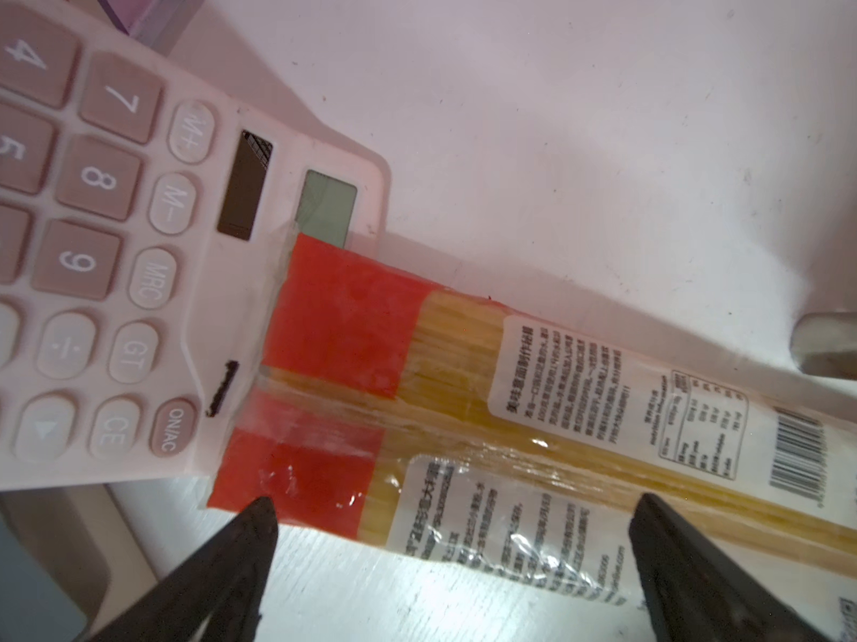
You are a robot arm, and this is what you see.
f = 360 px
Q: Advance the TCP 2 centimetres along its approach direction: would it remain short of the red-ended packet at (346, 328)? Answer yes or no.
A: Yes
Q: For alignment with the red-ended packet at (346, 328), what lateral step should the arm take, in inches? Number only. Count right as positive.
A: -1.4
